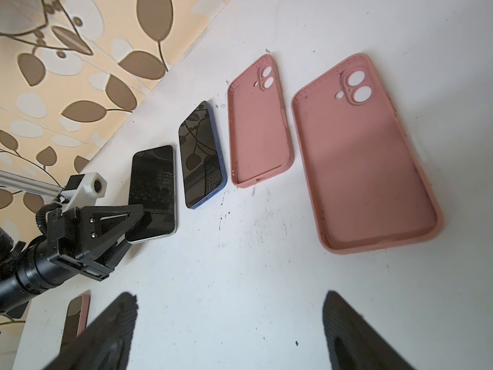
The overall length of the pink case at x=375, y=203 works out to 6 inches.
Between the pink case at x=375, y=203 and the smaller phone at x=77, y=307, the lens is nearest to the pink case.
